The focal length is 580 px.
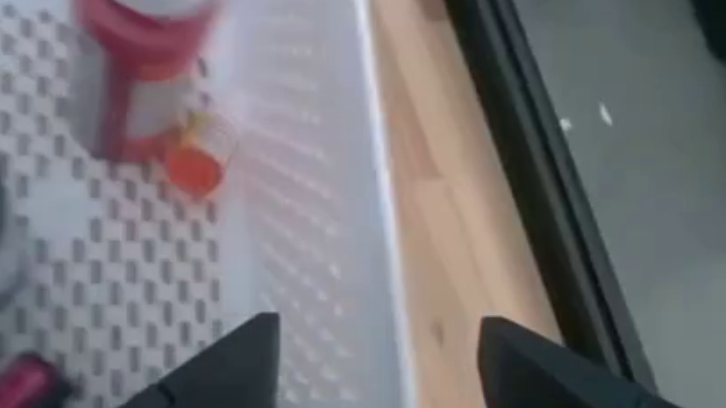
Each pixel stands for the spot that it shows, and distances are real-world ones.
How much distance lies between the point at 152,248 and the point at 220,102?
0.06 meters

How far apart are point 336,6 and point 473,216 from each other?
5.26 inches

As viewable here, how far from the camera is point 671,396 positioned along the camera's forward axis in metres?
1.51

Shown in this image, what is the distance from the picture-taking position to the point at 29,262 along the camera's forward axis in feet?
0.58

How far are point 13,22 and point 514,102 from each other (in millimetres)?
209

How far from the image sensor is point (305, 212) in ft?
0.58

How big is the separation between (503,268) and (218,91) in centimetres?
14.8

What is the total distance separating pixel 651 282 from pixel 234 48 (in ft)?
5.34

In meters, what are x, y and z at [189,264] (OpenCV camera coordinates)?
(-0.060, 0.021, 0.196)

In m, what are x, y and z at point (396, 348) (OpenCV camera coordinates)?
(0.008, 0.034, 0.136)

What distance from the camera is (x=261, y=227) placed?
200 millimetres

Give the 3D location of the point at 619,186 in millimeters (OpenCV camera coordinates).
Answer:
(712, -47, 1642)

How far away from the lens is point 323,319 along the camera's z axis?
0.17 m

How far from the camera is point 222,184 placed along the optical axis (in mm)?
208

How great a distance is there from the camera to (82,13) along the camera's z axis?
0.444ft

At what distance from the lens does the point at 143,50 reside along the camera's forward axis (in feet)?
0.45

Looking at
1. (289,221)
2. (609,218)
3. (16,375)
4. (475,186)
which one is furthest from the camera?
(609,218)

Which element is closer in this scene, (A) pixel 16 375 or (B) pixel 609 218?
(A) pixel 16 375

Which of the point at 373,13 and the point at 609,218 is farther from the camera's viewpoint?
the point at 609,218

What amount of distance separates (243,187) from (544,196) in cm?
14.2

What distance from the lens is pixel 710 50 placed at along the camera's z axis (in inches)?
80.91

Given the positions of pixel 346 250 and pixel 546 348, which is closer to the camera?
pixel 546 348

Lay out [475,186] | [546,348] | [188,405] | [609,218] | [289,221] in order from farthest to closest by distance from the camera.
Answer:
1. [609,218]
2. [475,186]
3. [289,221]
4. [546,348]
5. [188,405]
